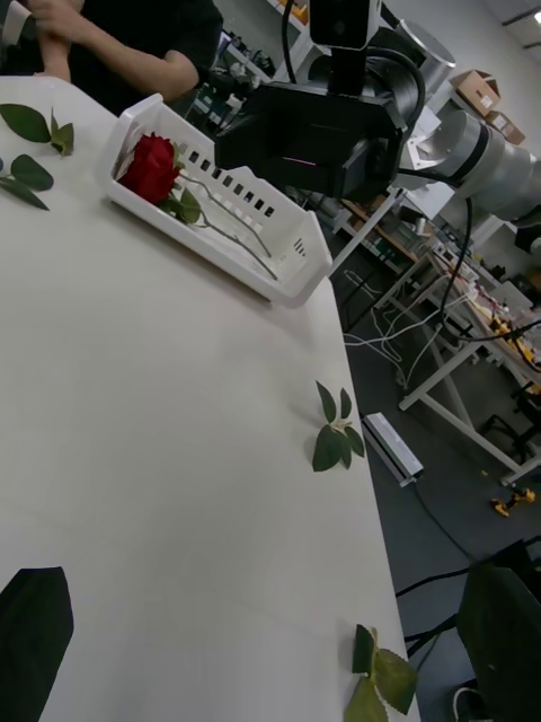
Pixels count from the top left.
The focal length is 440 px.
Does the spot at pixel (134, 692) lie farther from the camera than the spot at pixel (365, 546)?
no

Estimate depth: the spot at pixel (424, 465). Roughly is fine. Tell me briefly.
252cm.

nearer the camera? the spot at pixel (286, 366) or the spot at pixel (169, 547)
Tell me briefly.
Should be the spot at pixel (169, 547).

Please compute the straight-line distance between the spot at pixel (424, 465) and the spot at pixel (365, 546). Roughly is fine. Tell me briefly.
Straight line: 224cm.

Find the depth of the spot at pixel (289, 519). Roughly is fine. Tell me briefly.
Around 42cm.

I'm wondering how far the spot at pixel (169, 547) is from the spot at pixel (289, 519). Roughly is fine. Tell me briefly.
About 13cm, straight-line.

